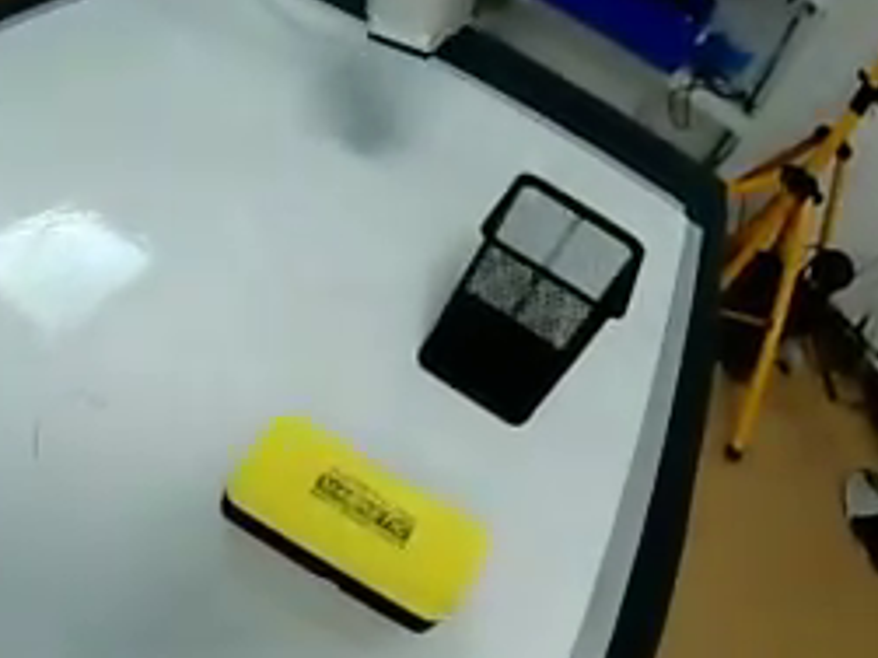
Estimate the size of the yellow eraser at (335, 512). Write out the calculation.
Actual span ≈ 10.7 cm
Edge pixels: (243, 459), (467, 588)
Apparent span = sqrt((467 - 243)^2 + (588 - 459)^2) = 258 px
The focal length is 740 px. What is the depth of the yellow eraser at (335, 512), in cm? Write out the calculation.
Distance = focal length * actual span / apparent span = 740 * 10.7 / 258 = 30.7 cm
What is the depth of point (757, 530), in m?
1.54
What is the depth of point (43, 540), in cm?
28.1
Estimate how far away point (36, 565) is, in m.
0.27
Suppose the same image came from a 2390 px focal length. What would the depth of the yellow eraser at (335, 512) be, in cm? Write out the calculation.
Distance = focal length * actual span / apparent span = 2390 * 10.7 / 258 = 99.1 cm
